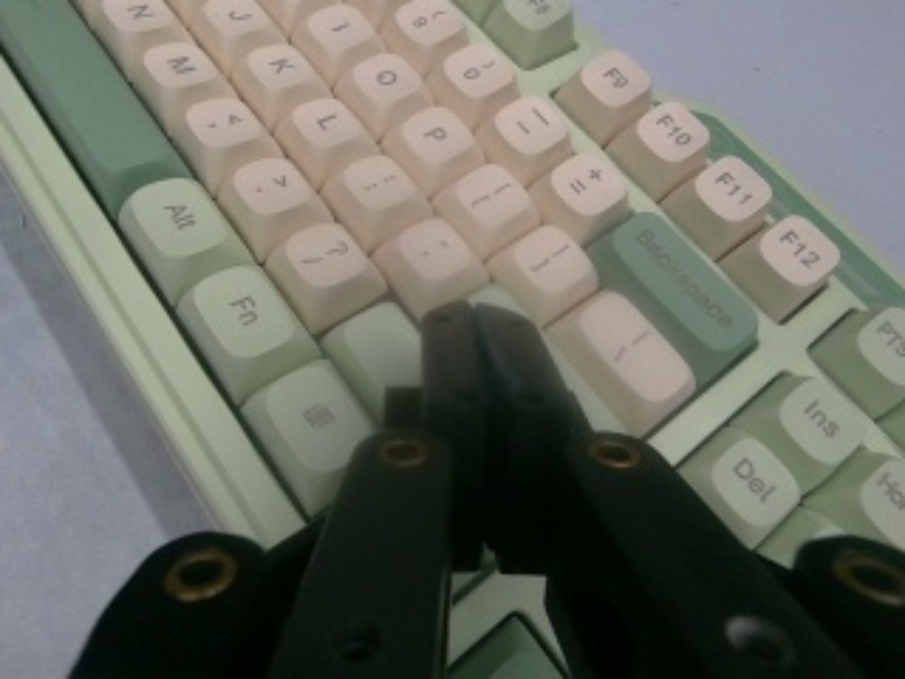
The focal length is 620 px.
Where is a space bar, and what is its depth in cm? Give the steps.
Pixel: (117, 148)
Edge pixels: (44, 112), (115, 66)
Size in the image = sqrt((115 - 44)^2 + (112 - 66)^2) = 85 px
True size: about 1.7 cm
Depth = focal length * true size / size in the image = 620 * 1.7 / 85 = 12.4 cm
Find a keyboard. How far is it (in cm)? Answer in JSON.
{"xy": [301, 168], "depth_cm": 12.9}
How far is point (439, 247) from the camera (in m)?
0.120
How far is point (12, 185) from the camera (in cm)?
13.0
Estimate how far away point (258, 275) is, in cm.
11.2
